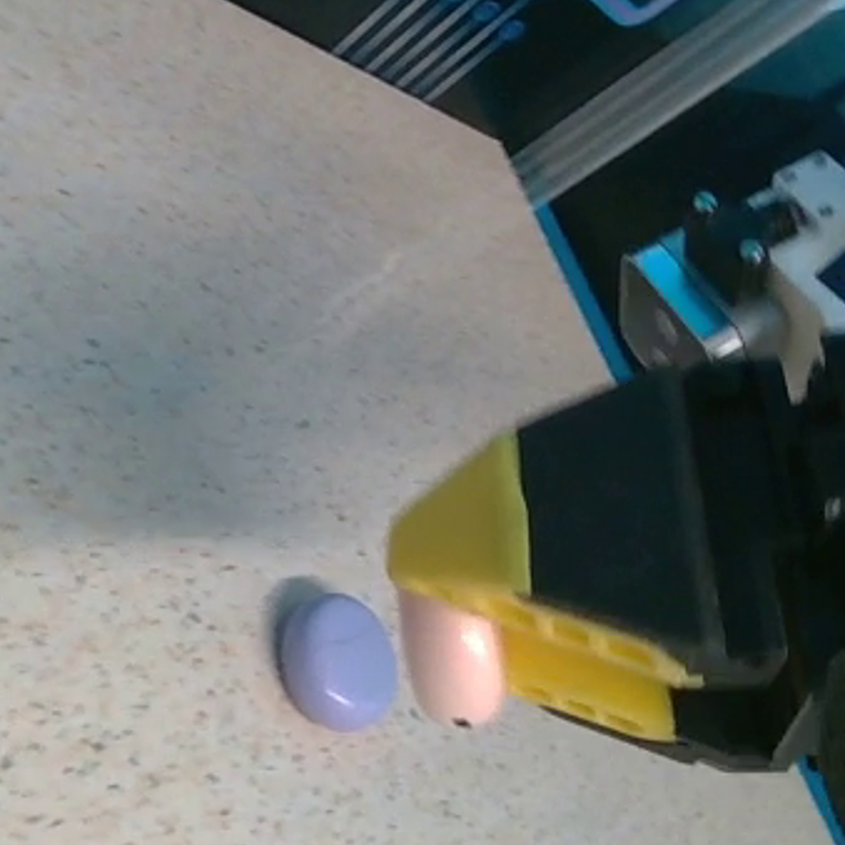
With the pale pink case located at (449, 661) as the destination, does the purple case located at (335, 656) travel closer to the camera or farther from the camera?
closer

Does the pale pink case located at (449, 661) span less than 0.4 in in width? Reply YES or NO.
NO

